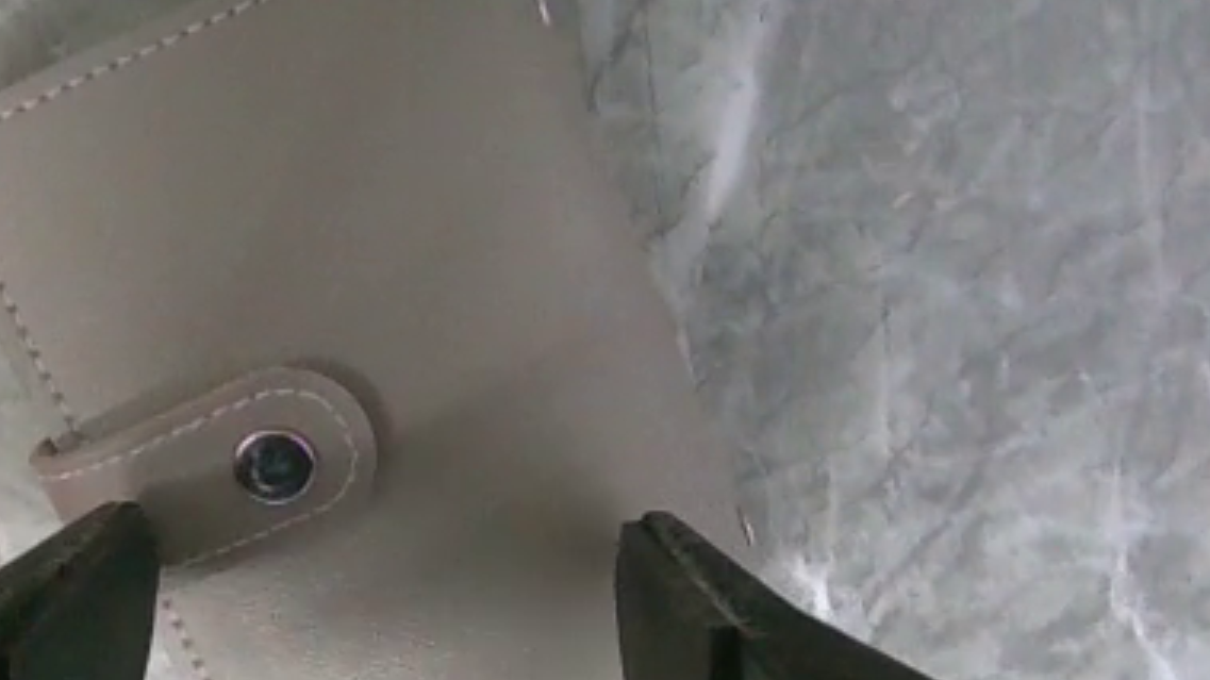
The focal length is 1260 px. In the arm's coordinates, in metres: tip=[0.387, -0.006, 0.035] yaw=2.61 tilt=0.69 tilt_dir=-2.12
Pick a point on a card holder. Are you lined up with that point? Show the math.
Card holder: at (298, 241)
Spot straight below the gripper: (406, 508)
Gap right in the picture ≈ -0.013 m
Gap up in the picture ≈ 0.033 m
Picture right, in the arm's axes = (cos(yaw), sin(yaw)) = (cos(2.61), sin(2.61)) = (-0.862, 0.507)
Picture up, in the arm's axes = (-sin(yaw), cos(yaw)) = (-0.507, -0.862)
Move = gap right · picture right + gap up · picture up = -0.013 · (-0.862, 0.507) + 0.033 · (-0.507, -0.862) = (-0.006, -0.035) m
New position = tip + move = (0.387, -0.006) + (-0.006, -0.035) = (0.381, -0.041) m
Length of the move = √((-0.006)² + (-0.035)²) = 0.036 m
Lined up (within 0.02 m)? 0.036 ≥ 0.02, so no
